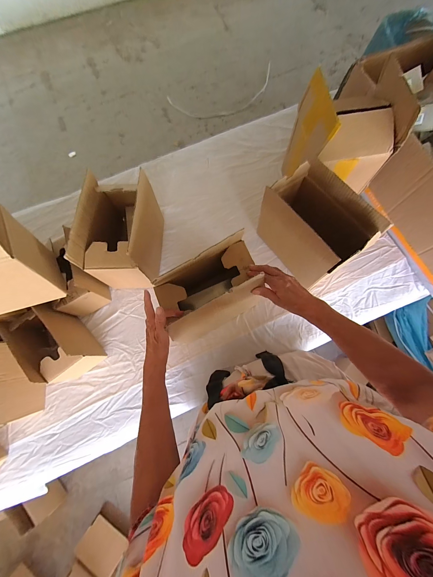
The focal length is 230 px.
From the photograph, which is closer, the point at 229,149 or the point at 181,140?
the point at 229,149

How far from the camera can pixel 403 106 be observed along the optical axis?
1.655 ft

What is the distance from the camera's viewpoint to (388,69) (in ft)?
1.757

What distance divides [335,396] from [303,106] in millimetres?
657

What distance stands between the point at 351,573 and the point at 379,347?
0.966 ft

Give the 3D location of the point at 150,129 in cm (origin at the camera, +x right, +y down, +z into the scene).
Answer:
(-53.3, -127.3, 183.4)

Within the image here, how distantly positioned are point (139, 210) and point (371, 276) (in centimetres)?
68.2

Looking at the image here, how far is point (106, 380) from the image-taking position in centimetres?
63.8

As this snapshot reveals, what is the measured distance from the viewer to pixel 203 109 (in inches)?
76.47

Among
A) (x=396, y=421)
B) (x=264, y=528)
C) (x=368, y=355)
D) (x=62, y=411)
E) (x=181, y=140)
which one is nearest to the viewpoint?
(x=264, y=528)

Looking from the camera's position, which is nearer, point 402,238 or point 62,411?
point 62,411

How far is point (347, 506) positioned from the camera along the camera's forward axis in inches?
5.96

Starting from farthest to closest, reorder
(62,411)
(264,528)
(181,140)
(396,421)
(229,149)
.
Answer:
(181,140)
(229,149)
(62,411)
(396,421)
(264,528)

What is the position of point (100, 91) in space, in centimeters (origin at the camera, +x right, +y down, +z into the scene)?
(-103.2, -175.4, 203.2)

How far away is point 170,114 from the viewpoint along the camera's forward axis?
188.9 cm

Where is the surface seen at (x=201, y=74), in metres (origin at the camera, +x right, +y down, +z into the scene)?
(-0.136, -1.996, 2.137)

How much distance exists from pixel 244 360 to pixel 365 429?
0.447 meters

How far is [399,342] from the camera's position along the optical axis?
1.053 metres

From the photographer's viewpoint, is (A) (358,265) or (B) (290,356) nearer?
(B) (290,356)

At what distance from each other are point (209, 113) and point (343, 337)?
2.223 metres

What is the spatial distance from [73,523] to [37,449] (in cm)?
89.9

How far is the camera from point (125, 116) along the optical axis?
6.220ft

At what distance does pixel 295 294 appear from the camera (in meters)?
0.445
